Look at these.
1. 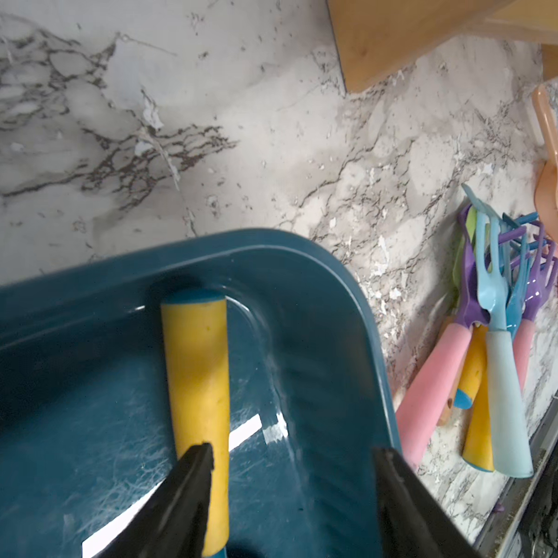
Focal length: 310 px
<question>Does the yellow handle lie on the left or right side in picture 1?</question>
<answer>Left</answer>
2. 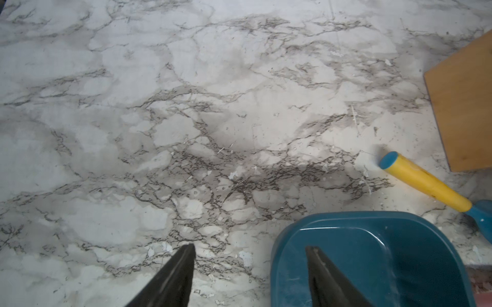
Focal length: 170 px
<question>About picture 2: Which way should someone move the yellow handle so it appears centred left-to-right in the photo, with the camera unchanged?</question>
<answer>Left</answer>
